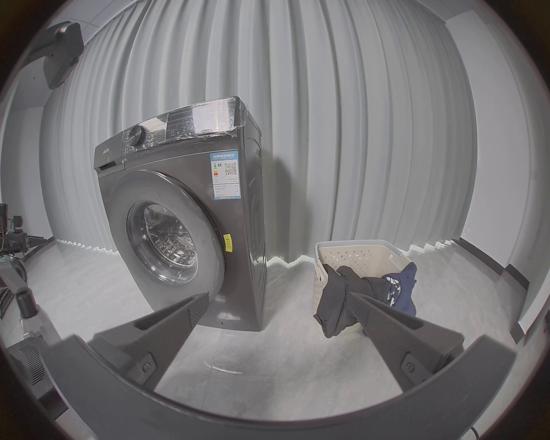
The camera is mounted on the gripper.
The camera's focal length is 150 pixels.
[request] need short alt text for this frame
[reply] Gripper facing washer and laundry basket
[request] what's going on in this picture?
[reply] A fisheye view past two gripper fingers shows a dark grey front-loading washing machine next to a light basket with dark clothes hanging over its edge, in front of a pale curtain.
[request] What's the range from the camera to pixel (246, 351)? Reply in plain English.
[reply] It's roughly 484 millimetres from the lens.
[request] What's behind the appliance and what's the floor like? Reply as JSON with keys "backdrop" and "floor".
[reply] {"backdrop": "pale pleated curtain", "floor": "light grey"}
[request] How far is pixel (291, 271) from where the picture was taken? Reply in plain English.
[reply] Close to 977 millimetres.
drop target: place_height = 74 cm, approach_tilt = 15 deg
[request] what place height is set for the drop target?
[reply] 74 cm
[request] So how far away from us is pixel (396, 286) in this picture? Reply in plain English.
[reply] Approximately 391 millimetres.
